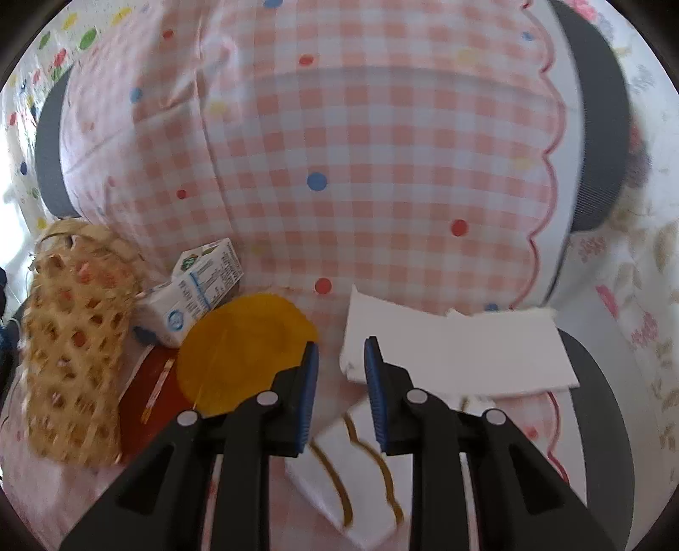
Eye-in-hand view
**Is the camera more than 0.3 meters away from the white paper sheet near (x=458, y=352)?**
No

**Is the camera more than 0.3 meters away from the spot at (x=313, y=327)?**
No

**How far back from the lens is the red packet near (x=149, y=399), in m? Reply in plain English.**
Estimated at 0.134 meters.

